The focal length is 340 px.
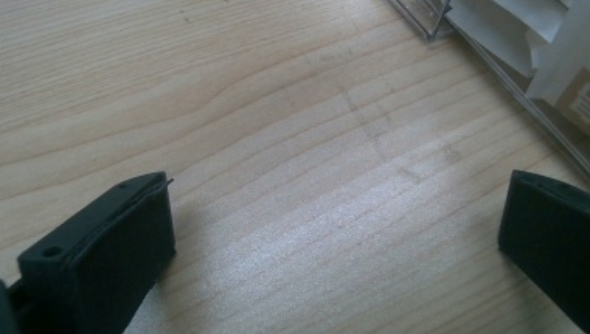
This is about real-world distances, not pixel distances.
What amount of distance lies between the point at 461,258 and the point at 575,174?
0.172 ft

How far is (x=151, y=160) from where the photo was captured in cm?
11.6

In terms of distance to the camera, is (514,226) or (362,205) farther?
(362,205)

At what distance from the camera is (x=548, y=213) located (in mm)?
73

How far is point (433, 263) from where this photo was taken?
3.99 inches

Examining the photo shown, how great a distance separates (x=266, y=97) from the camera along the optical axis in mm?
126

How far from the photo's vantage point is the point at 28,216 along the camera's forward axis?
108mm

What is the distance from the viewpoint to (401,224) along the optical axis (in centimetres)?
10.6

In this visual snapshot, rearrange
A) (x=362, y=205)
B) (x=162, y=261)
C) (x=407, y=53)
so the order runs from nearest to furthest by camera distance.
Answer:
(x=162, y=261) < (x=362, y=205) < (x=407, y=53)

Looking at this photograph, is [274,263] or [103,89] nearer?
[274,263]

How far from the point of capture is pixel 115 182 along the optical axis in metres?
0.113

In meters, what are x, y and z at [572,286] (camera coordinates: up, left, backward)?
(-0.025, -0.058, -0.069)

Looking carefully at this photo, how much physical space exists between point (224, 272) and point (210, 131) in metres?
0.049

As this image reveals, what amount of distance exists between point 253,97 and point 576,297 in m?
0.108

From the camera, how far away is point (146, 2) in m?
0.146

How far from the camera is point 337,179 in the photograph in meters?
0.113

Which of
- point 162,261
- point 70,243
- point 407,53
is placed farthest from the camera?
point 407,53

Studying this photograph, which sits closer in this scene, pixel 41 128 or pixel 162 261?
pixel 162 261

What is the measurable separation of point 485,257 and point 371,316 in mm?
40

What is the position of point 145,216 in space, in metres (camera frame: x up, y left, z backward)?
(-0.011, 0.032, -0.072)

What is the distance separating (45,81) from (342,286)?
13.0 cm

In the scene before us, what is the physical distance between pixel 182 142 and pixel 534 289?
118mm

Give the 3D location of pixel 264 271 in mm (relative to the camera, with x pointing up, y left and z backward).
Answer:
(-31, 9, -101)
